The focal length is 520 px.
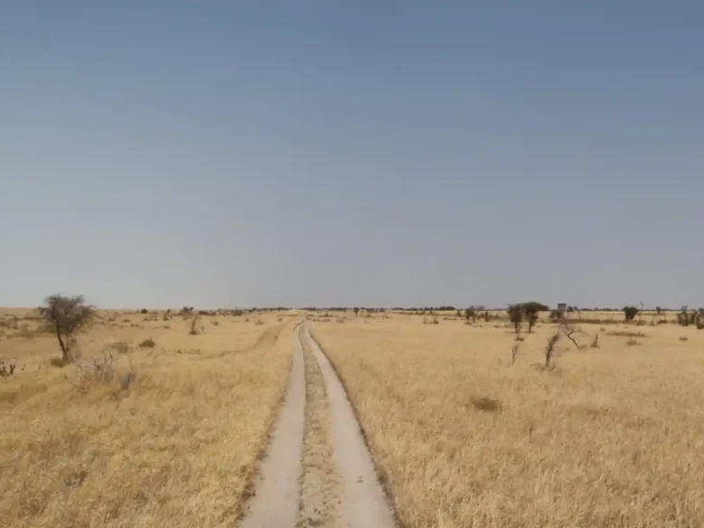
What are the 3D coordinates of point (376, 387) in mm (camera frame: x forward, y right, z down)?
(21287, 990, 5060)

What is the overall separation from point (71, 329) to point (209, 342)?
15.7 meters

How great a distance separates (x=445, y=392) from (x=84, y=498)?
14480mm

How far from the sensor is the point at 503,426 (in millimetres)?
15200

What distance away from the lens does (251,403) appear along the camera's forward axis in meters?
17.5

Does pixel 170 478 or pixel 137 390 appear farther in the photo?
pixel 137 390

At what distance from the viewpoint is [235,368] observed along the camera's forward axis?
2629 centimetres

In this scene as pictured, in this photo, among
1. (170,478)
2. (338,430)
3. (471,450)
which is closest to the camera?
(170,478)

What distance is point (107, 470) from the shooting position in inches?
404

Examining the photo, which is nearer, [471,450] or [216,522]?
[216,522]

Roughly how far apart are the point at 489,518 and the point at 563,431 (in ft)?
25.1

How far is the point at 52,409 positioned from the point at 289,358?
18.3 m

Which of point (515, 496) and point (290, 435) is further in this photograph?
point (290, 435)

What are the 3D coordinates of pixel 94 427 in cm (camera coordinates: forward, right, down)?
(1360, -675, 431)

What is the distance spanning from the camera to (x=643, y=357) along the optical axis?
125ft

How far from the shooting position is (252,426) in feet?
46.8

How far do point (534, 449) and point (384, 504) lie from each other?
17.7 feet

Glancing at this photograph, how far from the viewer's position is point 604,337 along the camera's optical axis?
194 feet

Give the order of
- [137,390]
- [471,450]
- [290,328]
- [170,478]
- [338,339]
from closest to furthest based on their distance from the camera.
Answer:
[170,478] < [471,450] < [137,390] < [338,339] < [290,328]

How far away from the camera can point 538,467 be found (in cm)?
1112

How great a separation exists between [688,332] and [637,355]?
3531 centimetres

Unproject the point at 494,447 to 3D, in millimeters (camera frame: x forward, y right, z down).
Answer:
(12668, 3460, 4475)

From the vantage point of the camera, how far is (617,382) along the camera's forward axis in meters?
25.2
